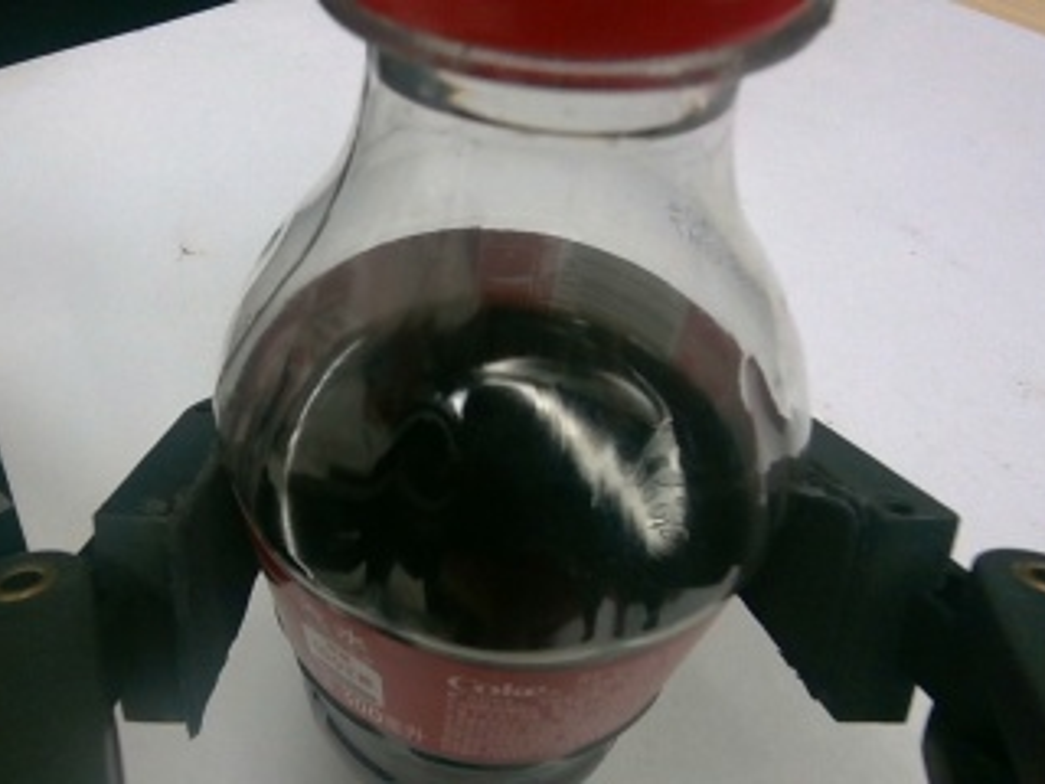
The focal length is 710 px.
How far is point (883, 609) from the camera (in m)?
0.07
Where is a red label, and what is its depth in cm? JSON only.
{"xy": [471, 710], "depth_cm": 7.8}
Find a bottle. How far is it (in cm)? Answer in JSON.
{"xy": [511, 393], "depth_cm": 6.8}
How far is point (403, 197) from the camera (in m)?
0.07
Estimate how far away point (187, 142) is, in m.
0.32
